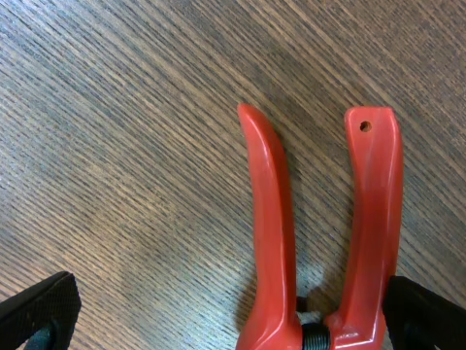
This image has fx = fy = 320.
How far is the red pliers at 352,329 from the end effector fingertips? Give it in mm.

46

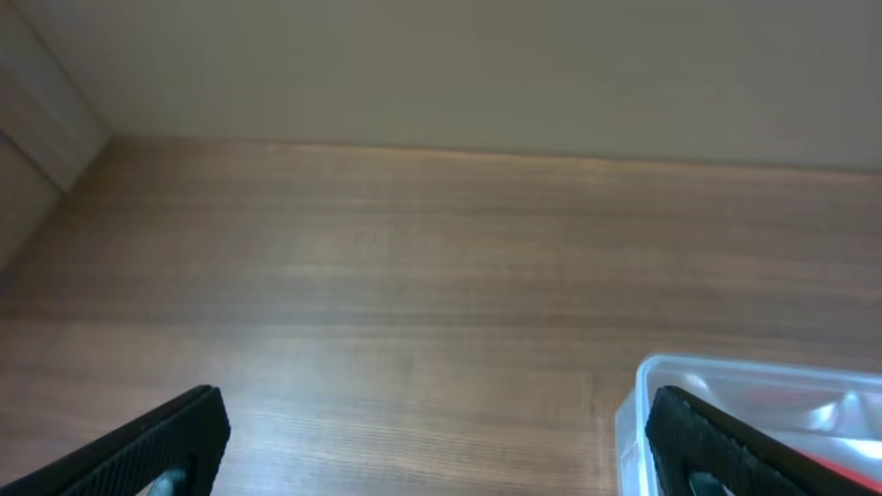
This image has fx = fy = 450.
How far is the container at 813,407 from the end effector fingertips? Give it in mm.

435

